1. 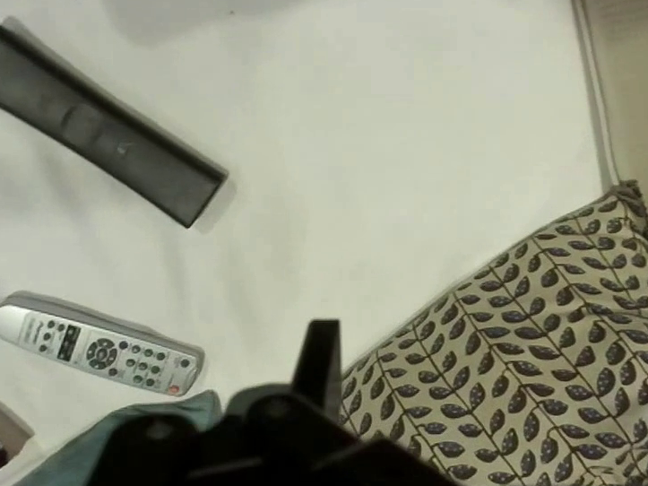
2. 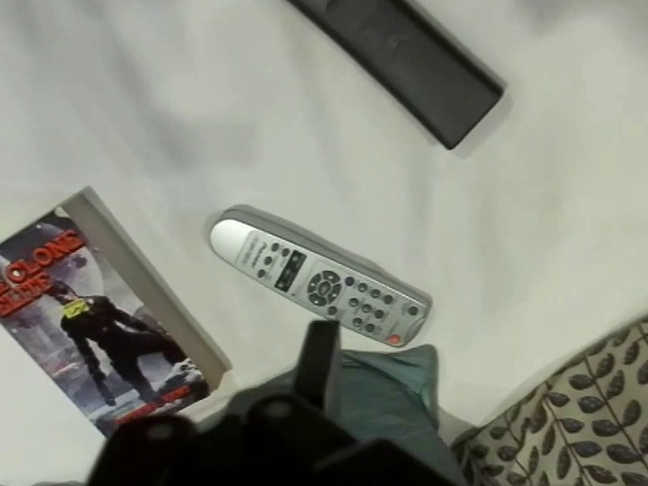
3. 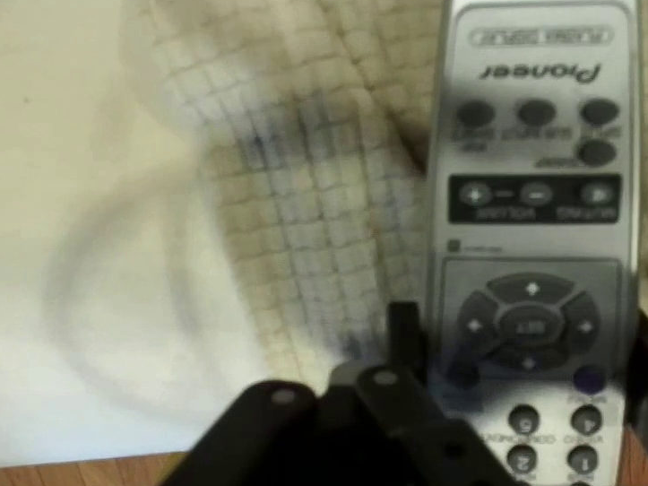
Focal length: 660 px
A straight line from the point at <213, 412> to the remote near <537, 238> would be 11.4 cm long.
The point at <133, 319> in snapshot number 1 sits 58.1 cm from the camera.
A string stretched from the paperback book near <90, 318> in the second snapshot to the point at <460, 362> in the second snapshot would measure 27.7 cm.
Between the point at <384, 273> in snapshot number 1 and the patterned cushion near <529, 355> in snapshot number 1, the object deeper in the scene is the point at <384, 273> in snapshot number 1.
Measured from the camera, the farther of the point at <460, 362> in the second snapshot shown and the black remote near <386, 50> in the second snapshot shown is the point at <460, 362> in the second snapshot shown.
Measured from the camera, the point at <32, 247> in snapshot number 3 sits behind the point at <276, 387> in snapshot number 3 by 6.3 cm.
